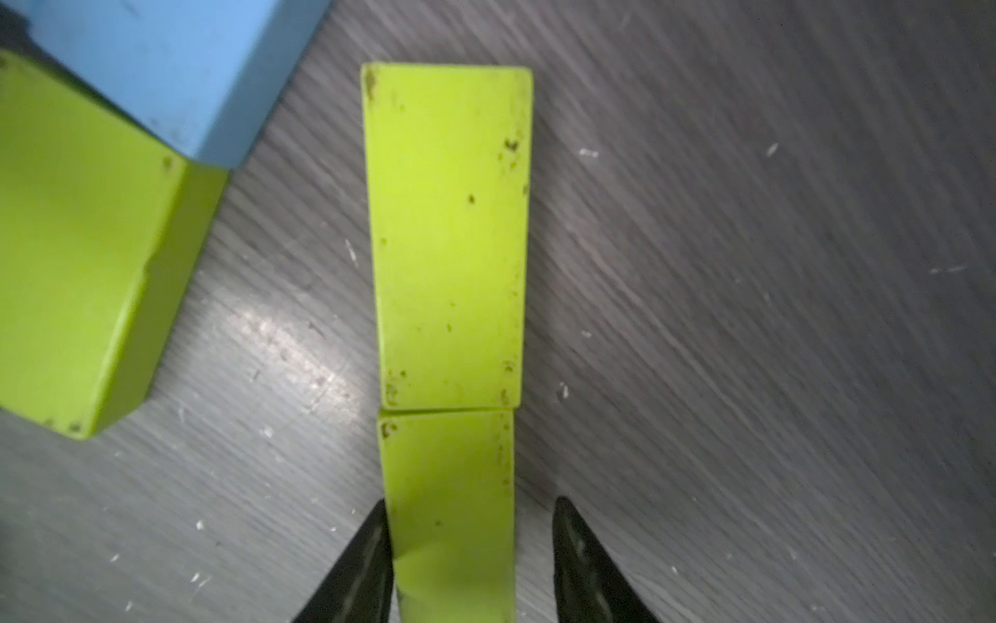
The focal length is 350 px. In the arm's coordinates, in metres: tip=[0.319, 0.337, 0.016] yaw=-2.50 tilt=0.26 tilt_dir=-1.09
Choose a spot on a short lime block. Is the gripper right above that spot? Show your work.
Short lime block: at (450, 474)
Where the gripper would land: (485, 512)
Gap right in the image ≈ -0.008 m
Gap up in the image ≈ 0.021 m
Image right, in the arm's axes = (cos(yaw), sin(yaw)) = (cos(-2.50), sin(-2.50)) = (-0.801, -0.598)
Image up, in the arm's axes = (-sin(yaw), cos(yaw)) = (0.598, -0.801)
Move = gap right * image right + gap up * image up = -0.008 * (-0.801, -0.598) + 0.021 * (0.598, -0.801) = (0.019, -0.012) m
Target = tip + move = (0.319, 0.337) + (0.019, -0.012) = (0.338, 0.325) m
Length of the move = sqrt(0.019^2 + (-0.012)^2) = 0.022 m
Lined up (within 0.02 m)? 0.022 >= 0.02, so no
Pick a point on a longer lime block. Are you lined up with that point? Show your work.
Longer lime block: at (447, 231)
Where the gripper would land: (485, 512)
Gap right in the image ≈ -0.008 m
Gap up in the image ≈ 0.070 m
Image right, in the arm's axes = (cos(yaw), sin(yaw)) = (cos(-2.50), sin(-2.50)) = (-0.801, -0.598)
Image up, in the arm's axes = (-sin(yaw), cos(yaw)) = (0.598, -0.801)
Move = gap right * image right + gap up * image up = -0.008 * (-0.801, -0.598) + 0.070 * (0.598, -0.801) = (0.048, -0.051) m
Target = tip + move = (0.319, 0.337) + (0.048, -0.051) = (0.367, 0.286) m
Length of the move = sqrt(0.048^2 + (-0.051)^2) = 0.070 m
Lined up (within 0.02 m)? 0.070 >= 0.02, so no
